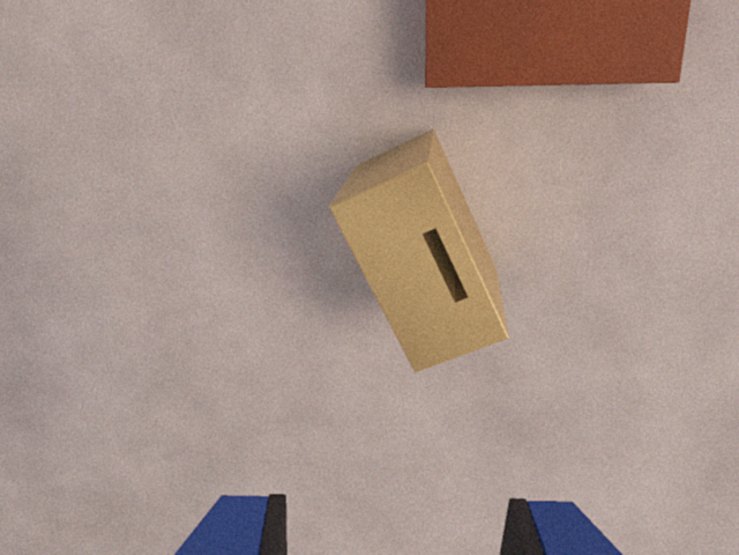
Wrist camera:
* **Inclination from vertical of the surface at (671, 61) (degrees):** 90
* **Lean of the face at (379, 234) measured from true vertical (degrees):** 90
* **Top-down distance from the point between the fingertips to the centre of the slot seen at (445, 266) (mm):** 10
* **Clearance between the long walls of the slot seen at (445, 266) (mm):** 5
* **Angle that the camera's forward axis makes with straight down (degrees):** 23
